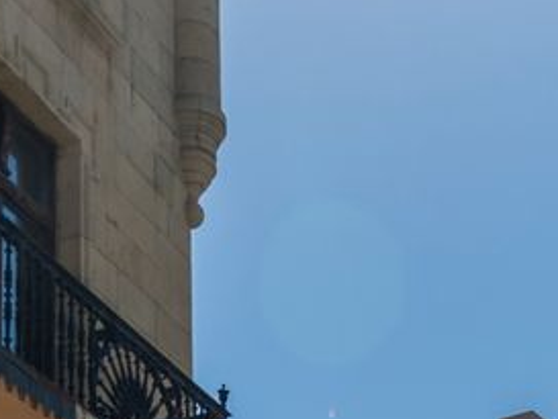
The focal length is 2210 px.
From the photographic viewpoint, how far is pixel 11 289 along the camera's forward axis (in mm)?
13818

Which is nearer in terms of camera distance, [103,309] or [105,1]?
[103,309]

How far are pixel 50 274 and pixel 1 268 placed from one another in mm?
463

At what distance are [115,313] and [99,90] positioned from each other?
260 centimetres

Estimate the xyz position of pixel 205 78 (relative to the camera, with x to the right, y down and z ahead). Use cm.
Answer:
(-62, -110, 1866)

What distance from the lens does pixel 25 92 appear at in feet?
51.4

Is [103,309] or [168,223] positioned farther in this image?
[168,223]

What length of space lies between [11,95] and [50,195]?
0.89 meters

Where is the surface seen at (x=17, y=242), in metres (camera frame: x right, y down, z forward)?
(-1.59, 0.20, 13.46)

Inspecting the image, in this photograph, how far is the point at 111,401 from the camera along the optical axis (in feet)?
48.0

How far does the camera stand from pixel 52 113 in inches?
627

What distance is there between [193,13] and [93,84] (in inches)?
94.8

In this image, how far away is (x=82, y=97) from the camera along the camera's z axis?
54.3 ft

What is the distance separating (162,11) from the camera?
18.8m

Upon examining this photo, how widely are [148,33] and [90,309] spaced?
14.3 ft

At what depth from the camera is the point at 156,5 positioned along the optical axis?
18644mm

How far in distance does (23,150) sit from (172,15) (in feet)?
11.4

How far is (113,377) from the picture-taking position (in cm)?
1471

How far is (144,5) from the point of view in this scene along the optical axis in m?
18.4

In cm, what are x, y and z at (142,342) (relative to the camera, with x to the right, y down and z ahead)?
(-92, 89, 1487)
